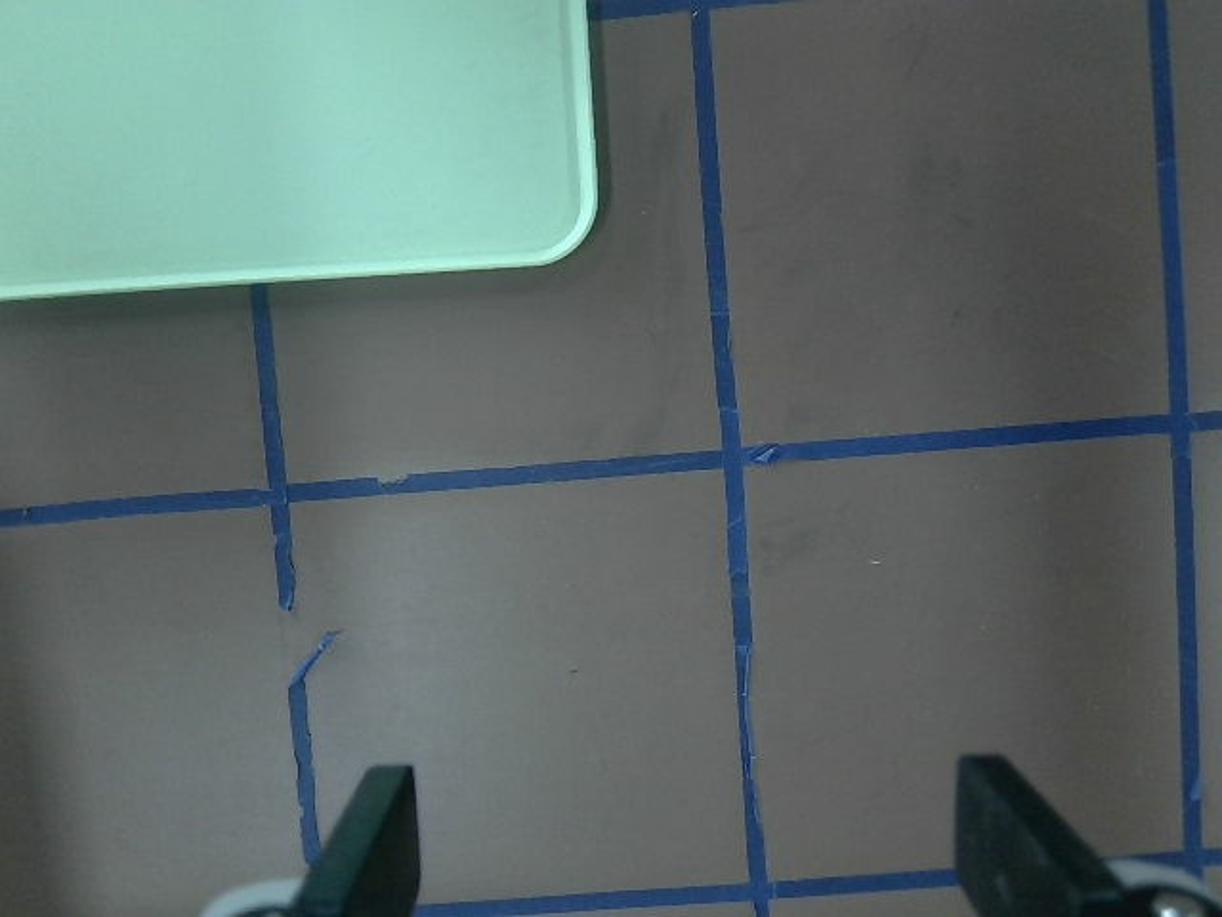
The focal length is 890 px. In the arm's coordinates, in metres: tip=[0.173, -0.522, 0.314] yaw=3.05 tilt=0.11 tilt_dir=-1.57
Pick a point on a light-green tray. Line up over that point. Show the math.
Light-green tray: at (193, 142)
Spot straight below the gripper: (649, 572)
Offset right in the picture: about -0.234 m
Offset up in the picture: about 0.232 m
Picture right, in the arm's axes = (cos(yaw), sin(yaw)) = (cos(3.05), sin(3.05)) = (-0.996, 0.091)
Picture up, in the arm's axes = (-sin(yaw), cos(yaw)) = (-0.091, -0.996)
Move = offset right * picture right + offset up * picture up = -0.234 * (-0.996, 0.091) + 0.232 * (-0.091, -0.996) = (0.212, -0.252) m
Target = tip + move = (0.173, -0.522) + (0.212, -0.252) = (0.385, -0.774) m
Distance to move = sqrt(0.212^2 + (-0.252)^2) = 0.329 m
Lined up already (within 0.02 m)? 0.329 >= 0.02, so no
